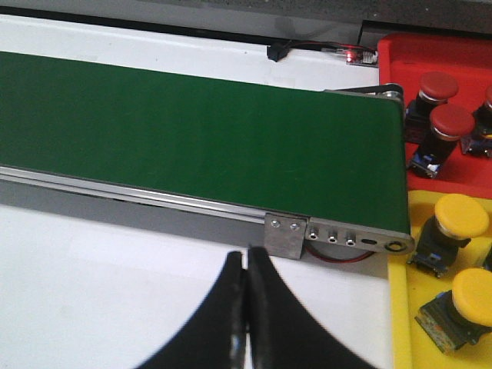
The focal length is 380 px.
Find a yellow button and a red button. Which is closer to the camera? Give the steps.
Yellow button: at (472, 284), depth ≈ 25.3 cm
Red button: at (438, 84), depth ≈ 37.7 cm
Depths: 25.3 < 37.7
Closer: yellow button
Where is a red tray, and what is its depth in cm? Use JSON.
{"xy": [409, 55], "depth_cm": 51.2}
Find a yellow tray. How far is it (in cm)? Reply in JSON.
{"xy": [413, 287], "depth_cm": 33.0}
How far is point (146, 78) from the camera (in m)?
0.398
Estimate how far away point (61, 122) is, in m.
0.361
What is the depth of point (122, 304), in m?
0.326
